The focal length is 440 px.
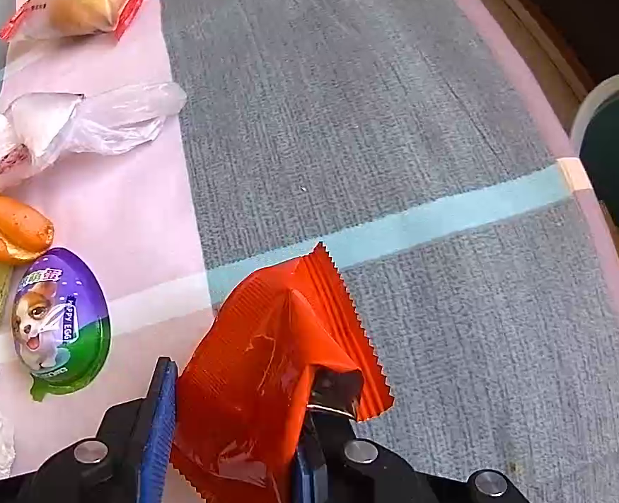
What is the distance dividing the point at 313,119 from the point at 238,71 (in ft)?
0.165

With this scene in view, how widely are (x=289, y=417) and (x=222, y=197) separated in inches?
4.53

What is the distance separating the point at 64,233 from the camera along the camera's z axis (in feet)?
0.620

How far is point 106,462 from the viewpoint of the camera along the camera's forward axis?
0.224ft

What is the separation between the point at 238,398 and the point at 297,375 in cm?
2.1

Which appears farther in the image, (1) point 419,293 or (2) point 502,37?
(2) point 502,37

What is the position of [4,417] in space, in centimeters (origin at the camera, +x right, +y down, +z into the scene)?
(-14.4, 8.2, 16.1)

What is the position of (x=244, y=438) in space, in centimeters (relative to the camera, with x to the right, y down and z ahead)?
(-1.5, 4.6, 10.0)

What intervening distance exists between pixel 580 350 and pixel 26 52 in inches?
14.60

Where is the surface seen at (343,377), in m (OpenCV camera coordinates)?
(0.009, 0.029, 0.099)

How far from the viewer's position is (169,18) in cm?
22.3

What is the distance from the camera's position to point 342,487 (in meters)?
0.074

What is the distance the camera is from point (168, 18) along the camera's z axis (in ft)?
0.734

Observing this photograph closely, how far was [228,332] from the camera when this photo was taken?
0.111 metres

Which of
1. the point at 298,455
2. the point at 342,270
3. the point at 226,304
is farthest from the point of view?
the point at 342,270

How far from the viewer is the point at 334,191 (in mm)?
175

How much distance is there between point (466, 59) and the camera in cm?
18.3

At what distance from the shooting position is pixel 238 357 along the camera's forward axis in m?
0.106

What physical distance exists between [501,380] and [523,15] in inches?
33.67

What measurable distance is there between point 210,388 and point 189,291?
7.0 cm

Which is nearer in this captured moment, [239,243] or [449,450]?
[449,450]

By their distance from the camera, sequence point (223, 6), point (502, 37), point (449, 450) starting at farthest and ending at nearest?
point (223, 6) → point (502, 37) → point (449, 450)

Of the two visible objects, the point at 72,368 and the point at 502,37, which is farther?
the point at 502,37
